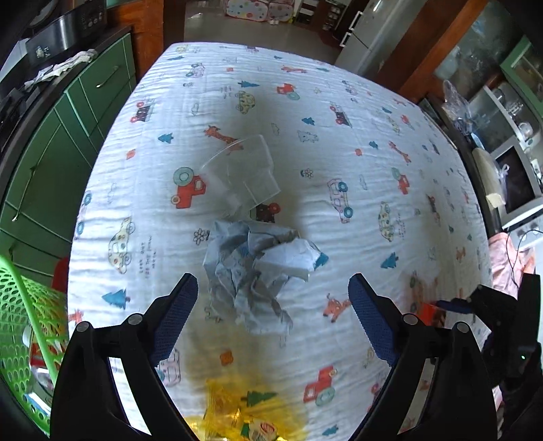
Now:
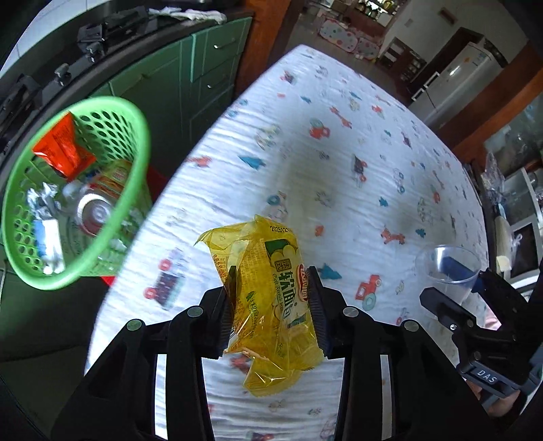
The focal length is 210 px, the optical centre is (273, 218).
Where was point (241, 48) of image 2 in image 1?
[132, 70]
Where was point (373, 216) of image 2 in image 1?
[305, 293]
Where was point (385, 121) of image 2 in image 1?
[301, 102]
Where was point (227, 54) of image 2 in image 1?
[118, 84]
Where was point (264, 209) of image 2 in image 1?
hidden
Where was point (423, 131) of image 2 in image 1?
[362, 87]
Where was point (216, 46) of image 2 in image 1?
[98, 86]
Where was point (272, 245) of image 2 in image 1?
moved
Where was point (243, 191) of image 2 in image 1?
hidden
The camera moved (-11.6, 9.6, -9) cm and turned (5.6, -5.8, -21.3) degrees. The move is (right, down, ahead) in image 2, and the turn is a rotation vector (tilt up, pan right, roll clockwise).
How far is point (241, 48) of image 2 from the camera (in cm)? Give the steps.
In image 1: (132, 70)
Lens distortion: too large to triangulate
Depth by eye ≈ 74.2 cm
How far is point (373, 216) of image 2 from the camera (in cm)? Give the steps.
In image 1: (305, 293)
Lens distortion: too large to triangulate
Depth by eye ≈ 25.7 cm
